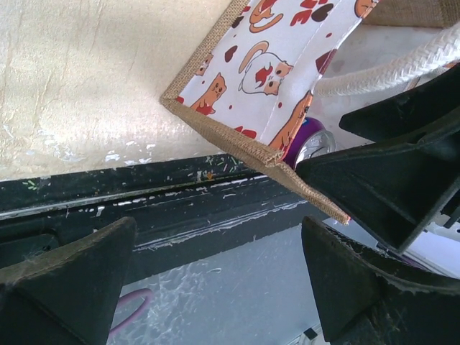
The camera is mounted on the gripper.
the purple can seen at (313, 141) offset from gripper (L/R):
right: 8 centimeters
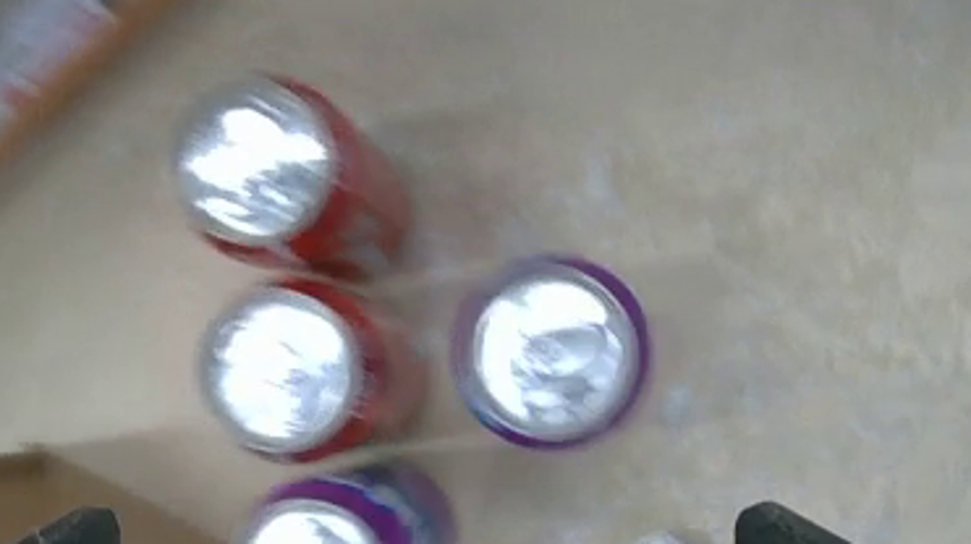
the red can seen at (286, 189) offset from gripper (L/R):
left: 5 centimeters
